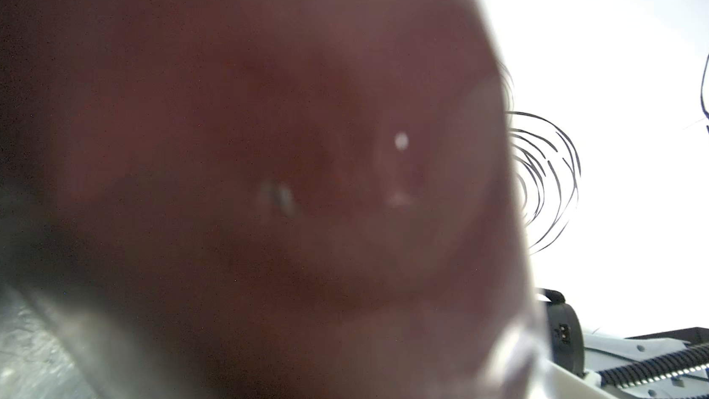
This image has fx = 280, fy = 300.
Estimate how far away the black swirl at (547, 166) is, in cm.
56.7
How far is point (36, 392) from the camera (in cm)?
8.8
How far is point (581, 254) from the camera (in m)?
0.608
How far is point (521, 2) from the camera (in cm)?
49.5
